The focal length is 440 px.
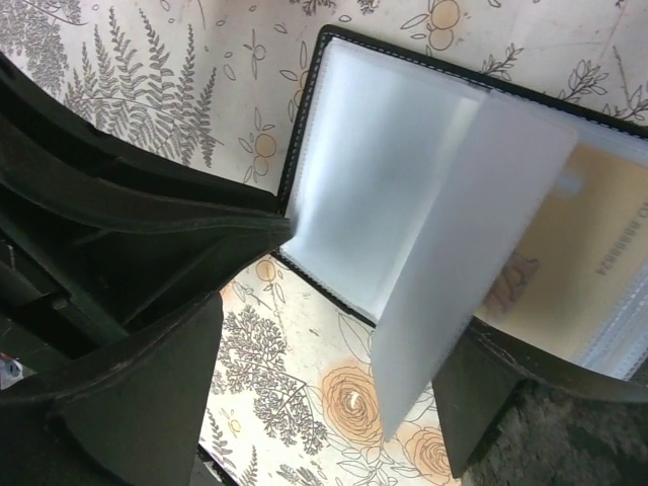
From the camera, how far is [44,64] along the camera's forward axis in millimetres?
310

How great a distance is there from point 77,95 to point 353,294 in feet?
0.778

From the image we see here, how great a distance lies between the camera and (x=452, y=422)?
114mm

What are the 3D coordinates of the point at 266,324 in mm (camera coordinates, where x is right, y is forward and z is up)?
(-30, 226, -42)

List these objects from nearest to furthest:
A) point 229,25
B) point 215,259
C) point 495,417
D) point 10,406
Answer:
point 10,406, point 495,417, point 215,259, point 229,25

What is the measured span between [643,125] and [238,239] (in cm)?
13.9

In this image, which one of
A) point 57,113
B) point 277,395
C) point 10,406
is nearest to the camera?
point 10,406

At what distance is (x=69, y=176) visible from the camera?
0.118m

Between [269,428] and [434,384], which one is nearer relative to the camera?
[434,384]

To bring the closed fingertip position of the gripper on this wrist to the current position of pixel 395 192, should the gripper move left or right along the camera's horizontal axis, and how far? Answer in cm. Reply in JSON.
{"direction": "right", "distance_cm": 2.9}

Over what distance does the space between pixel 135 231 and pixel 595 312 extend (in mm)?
147

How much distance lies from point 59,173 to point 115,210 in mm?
18

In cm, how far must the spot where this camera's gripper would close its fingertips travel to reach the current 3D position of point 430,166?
6.5

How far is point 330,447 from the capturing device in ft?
0.704

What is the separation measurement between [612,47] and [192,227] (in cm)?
14.1

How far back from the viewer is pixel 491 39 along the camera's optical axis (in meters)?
0.144

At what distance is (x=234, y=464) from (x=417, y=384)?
17.2 cm

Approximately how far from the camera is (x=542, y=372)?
79 millimetres

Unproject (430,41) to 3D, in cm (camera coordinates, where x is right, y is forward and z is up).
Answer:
(3.8, 15.5, 7.2)

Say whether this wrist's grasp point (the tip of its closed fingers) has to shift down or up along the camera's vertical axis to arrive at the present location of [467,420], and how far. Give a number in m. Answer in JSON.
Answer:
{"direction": "down", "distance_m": 0.022}

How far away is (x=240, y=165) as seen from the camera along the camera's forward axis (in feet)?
0.713

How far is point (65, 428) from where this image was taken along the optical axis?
0.060 metres

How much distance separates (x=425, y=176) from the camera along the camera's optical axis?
164 millimetres

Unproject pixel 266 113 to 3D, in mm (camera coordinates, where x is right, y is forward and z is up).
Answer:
(-26, 203, 60)

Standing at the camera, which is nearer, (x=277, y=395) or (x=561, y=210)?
(x=561, y=210)

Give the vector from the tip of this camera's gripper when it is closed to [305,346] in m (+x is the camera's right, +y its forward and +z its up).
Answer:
(-0.008, 0.064, -0.031)
